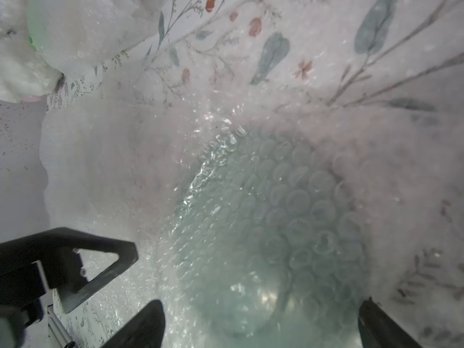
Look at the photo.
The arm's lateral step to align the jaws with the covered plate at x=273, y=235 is 7 mm to the right.
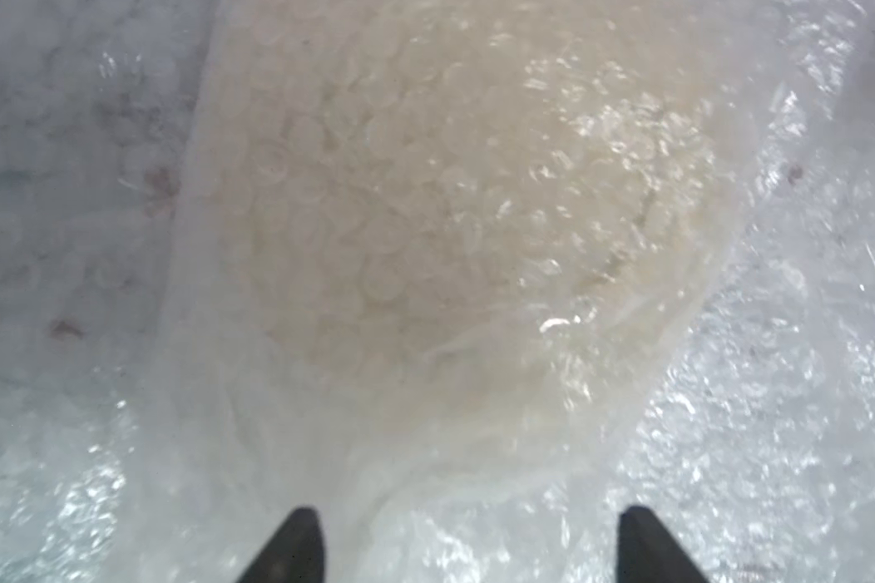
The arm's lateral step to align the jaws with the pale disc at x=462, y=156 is 7 mm to the left.
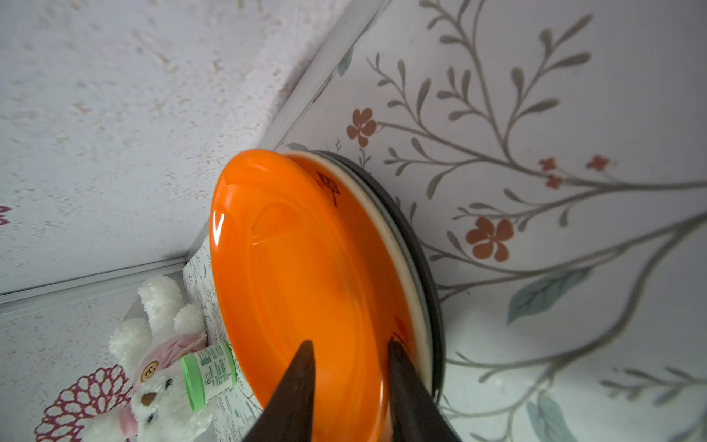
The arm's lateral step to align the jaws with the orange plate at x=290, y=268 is 40 mm to the left.
